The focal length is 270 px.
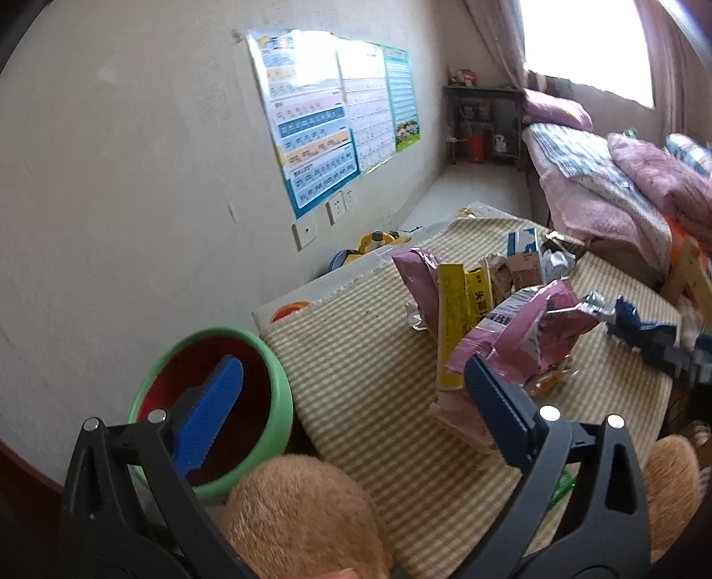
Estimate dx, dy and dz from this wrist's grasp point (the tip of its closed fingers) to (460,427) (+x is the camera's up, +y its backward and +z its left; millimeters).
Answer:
(-84, -53, -86)

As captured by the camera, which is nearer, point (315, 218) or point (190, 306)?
point (190, 306)

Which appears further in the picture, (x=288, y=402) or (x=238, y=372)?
(x=288, y=402)

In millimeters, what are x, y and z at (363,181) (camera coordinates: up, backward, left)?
(394, -1057, -38)

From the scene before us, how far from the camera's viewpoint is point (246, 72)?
0.486 meters

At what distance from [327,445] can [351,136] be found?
982 millimetres

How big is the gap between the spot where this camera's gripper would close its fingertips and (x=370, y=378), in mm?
174

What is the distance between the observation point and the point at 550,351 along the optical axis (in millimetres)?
168

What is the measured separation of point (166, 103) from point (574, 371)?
784mm

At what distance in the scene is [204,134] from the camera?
0.465 meters

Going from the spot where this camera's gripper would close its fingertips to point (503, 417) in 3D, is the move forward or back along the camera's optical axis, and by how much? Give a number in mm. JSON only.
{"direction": "back", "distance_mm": 59}

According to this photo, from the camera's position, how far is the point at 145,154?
0.365 meters

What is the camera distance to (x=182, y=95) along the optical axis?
0.382m

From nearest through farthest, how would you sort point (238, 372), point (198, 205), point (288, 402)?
point (238, 372)
point (288, 402)
point (198, 205)

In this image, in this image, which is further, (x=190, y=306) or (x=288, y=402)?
(x=190, y=306)

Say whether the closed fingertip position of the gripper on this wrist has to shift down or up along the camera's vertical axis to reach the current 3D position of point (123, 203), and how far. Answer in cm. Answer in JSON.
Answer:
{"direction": "up", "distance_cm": 17.4}

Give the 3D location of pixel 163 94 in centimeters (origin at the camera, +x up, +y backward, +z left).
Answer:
(36.5, -34.5, 37.5)

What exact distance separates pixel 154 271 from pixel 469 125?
2.547m

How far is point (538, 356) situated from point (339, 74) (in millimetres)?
1007

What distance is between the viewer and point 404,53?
1121 millimetres

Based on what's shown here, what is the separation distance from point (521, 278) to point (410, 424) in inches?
7.59

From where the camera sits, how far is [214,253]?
570 millimetres

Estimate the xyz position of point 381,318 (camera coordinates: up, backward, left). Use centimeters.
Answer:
(-5.0, -35.6, -3.6)

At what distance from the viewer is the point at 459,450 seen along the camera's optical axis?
0.203 m

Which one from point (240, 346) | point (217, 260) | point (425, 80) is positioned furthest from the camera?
point (425, 80)

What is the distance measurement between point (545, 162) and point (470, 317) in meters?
1.072

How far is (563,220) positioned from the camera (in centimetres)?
48.6
